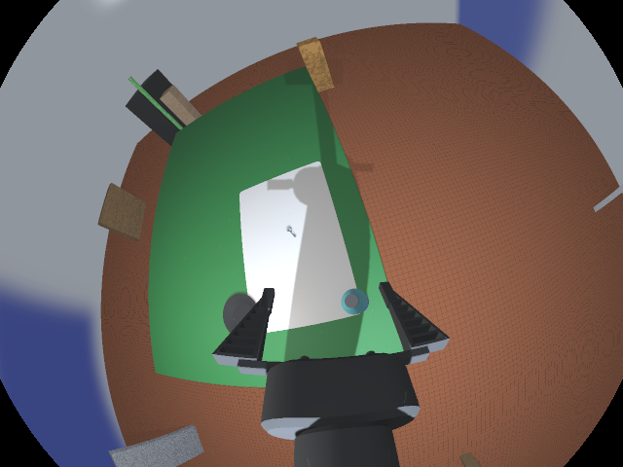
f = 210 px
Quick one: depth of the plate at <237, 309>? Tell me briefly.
Approximately 28.0 inches.

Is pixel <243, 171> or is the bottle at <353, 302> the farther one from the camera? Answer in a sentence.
Pixel <243, 171> is farther.

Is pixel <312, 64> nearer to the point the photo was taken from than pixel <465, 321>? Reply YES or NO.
NO

